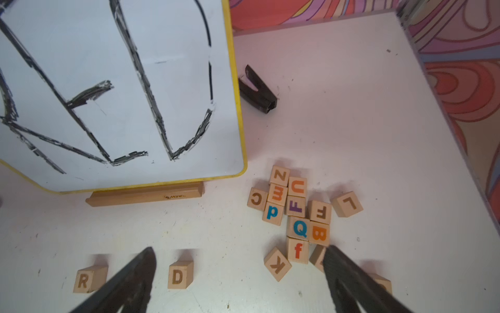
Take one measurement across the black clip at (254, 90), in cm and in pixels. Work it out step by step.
Real size ~ 5.1 cm
Endpoints: (245, 99), (264, 83)
Size in pixels = sqrt((264 - 245)**2 + (99 - 83)**2) = 25 px
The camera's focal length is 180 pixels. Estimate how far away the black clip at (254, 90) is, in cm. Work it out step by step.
Depth = focal length * real size / size in pixels = 180 * 5.1 / 25 = 36.7 cm
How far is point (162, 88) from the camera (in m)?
0.195
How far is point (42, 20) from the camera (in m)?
0.150
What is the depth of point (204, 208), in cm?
32.7
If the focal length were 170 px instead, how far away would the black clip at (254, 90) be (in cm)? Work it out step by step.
Depth = focal length * real size / size in pixels = 170 * 5.1 / 25 = 34.7 cm
